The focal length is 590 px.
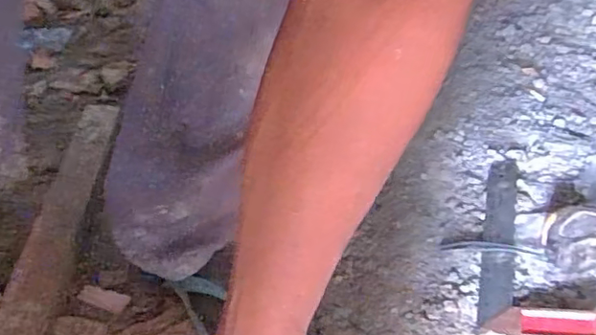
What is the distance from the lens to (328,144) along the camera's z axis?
28.7cm

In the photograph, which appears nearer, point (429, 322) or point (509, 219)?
point (429, 322)

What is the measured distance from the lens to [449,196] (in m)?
0.865

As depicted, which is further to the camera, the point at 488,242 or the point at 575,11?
the point at 575,11

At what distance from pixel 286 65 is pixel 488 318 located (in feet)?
1.572

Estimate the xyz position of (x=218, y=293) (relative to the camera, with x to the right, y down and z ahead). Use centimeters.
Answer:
(-9.1, 14.4, 66.8)

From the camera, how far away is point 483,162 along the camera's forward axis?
35.97 inches

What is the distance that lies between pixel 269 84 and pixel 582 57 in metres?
1.057

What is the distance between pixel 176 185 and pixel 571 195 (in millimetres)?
539

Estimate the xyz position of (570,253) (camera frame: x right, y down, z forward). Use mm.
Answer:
(315, 99, 708)

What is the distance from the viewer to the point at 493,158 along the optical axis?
3.004 feet

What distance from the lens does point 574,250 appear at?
706 mm

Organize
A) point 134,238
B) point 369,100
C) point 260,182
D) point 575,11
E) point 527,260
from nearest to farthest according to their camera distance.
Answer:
1. point 369,100
2. point 260,182
3. point 134,238
4. point 527,260
5. point 575,11

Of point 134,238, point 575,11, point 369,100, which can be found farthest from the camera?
point 575,11

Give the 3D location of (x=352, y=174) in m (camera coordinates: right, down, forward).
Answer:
(0.026, 0.003, 0.287)

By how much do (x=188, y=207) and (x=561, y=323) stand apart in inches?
16.07

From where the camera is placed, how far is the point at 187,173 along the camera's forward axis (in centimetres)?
60.2

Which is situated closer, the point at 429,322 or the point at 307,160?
the point at 307,160

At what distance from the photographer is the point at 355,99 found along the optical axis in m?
0.280

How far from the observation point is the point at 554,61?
3.827 ft

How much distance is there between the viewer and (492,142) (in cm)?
95.3

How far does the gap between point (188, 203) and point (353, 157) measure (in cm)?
36.1

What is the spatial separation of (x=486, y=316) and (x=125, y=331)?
41.0cm
